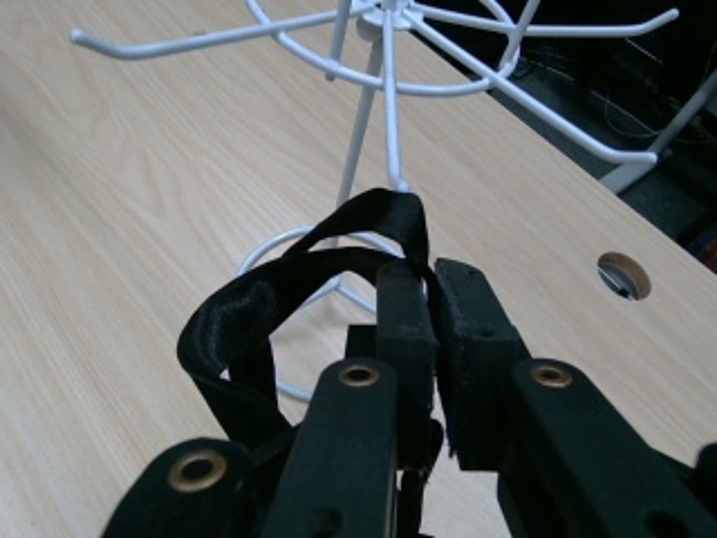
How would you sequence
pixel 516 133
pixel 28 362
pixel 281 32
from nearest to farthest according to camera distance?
1. pixel 281 32
2. pixel 28 362
3. pixel 516 133

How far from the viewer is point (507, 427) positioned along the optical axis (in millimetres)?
77

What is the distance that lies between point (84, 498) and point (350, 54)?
1.461 feet

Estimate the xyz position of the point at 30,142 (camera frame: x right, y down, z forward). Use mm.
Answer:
(-242, -94, 370)

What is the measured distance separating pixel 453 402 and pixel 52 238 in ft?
1.087

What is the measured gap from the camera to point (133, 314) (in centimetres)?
30.8

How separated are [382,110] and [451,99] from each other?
0.084 metres

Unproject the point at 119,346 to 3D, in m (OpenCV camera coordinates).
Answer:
(-0.142, 0.046, 0.296)

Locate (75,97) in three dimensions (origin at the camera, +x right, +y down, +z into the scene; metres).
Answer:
(-0.229, -0.139, 0.403)

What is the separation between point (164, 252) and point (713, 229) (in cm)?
116.7

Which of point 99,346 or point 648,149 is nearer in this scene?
point 99,346

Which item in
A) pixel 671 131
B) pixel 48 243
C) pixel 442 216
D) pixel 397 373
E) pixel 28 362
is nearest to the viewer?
pixel 397 373

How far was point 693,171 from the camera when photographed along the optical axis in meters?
1.585

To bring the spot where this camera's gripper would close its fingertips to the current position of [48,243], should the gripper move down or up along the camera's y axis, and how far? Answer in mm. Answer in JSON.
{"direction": "up", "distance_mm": 25}

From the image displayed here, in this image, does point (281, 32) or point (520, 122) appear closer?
point (281, 32)

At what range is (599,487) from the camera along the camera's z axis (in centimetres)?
5.0

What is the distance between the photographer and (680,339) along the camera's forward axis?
0.377m

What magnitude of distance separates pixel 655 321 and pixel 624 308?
2.8cm

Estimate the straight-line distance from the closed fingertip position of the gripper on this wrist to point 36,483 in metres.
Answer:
0.244

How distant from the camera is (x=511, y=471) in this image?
0.075m

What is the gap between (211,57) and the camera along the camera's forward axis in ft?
1.528

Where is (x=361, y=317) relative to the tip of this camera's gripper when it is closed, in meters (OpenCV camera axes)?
(-0.011, 0.025, 0.224)

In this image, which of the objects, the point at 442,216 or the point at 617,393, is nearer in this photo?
the point at 617,393

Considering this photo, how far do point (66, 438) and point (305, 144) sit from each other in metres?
0.276

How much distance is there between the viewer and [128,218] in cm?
34.7

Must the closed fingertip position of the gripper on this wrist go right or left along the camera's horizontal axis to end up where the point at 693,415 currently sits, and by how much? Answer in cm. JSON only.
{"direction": "right", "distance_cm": 23.0}

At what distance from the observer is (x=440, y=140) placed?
460 mm
